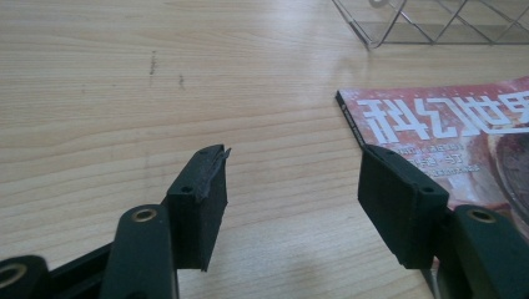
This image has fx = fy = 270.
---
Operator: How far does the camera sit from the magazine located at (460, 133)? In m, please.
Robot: 0.191 metres.
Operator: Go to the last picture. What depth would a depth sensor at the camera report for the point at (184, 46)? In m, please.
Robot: 0.223 metres.
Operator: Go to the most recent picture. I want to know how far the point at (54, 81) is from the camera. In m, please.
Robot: 0.181 metres.
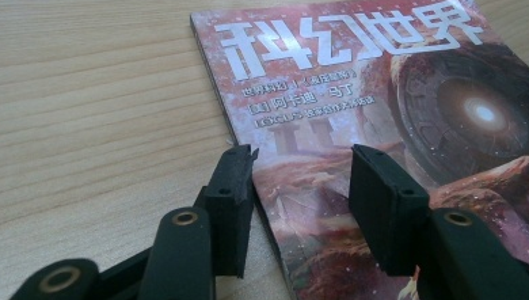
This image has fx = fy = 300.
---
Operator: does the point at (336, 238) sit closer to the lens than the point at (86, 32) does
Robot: Yes.
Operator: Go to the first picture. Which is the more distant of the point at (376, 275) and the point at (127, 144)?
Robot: The point at (127, 144).
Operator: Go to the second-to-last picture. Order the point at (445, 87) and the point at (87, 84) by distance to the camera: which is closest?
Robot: The point at (87, 84).
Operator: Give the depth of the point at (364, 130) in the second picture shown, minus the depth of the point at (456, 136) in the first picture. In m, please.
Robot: -0.060 metres.
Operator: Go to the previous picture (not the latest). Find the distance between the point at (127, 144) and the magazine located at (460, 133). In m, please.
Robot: 0.223 metres.
